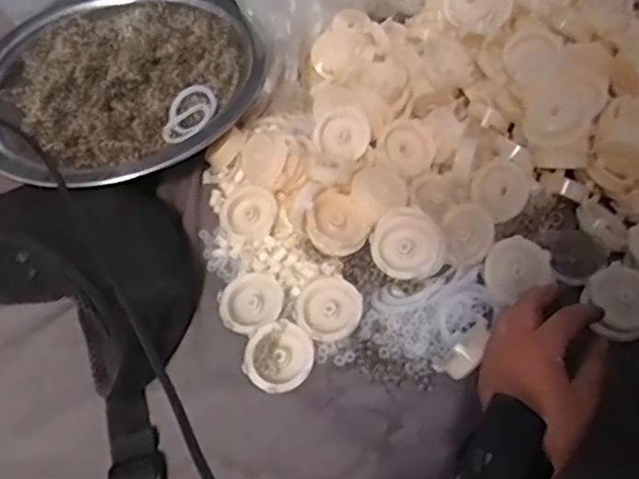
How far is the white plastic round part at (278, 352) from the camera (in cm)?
51.4
